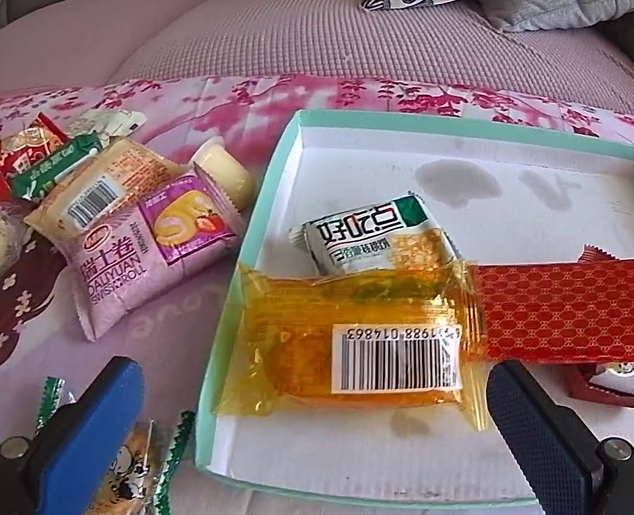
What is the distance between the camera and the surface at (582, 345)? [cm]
14.7cm
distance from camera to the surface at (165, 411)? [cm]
17.6cm
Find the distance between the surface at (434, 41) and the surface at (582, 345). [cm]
37.6cm
